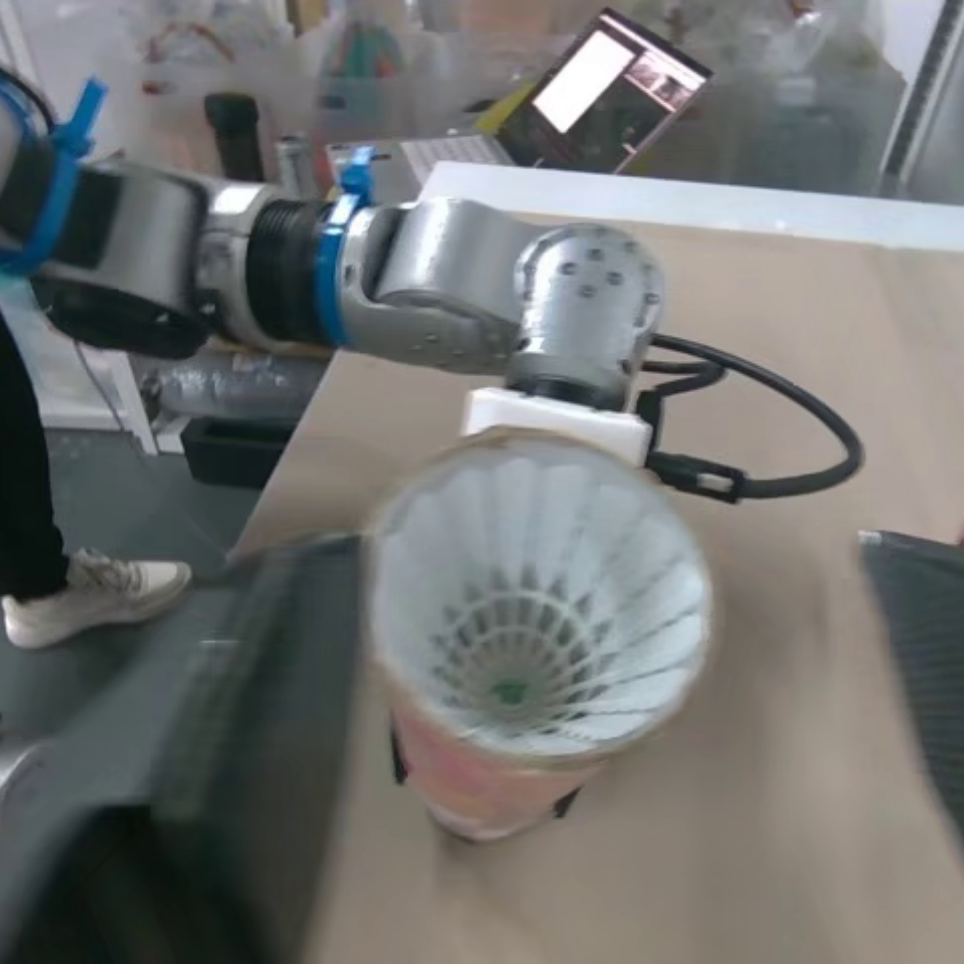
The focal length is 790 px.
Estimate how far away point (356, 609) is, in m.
0.10
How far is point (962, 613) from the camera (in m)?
0.08
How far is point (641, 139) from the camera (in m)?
0.85
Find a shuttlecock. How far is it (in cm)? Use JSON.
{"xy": [583, 607], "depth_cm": 17.9}
